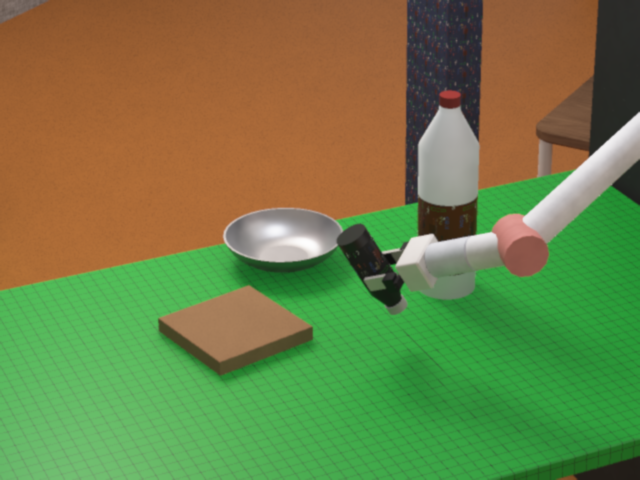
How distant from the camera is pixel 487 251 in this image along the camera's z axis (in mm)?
2345

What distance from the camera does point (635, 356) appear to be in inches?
98.25

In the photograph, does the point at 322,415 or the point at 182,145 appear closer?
the point at 322,415

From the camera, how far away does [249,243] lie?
2.796m

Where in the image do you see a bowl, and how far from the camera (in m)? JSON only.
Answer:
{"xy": [282, 239], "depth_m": 2.818}

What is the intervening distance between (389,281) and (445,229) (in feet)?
0.671

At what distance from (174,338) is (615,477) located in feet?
3.409

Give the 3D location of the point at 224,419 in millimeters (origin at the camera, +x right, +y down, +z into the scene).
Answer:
(-127, 239, 2363)

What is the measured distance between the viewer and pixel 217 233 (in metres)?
4.283

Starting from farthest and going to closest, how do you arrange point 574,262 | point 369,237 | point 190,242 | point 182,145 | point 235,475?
point 182,145, point 190,242, point 574,262, point 369,237, point 235,475

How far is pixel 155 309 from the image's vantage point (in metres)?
2.633

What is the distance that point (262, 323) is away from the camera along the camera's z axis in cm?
254.6

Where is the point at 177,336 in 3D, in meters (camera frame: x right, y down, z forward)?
(-0.203, 0.137, 2.531)

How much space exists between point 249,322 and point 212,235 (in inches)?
68.37

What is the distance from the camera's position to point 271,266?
268.1 cm

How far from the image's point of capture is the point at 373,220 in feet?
9.481

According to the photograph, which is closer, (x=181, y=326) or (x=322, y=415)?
(x=322, y=415)

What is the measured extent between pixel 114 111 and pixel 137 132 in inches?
6.64
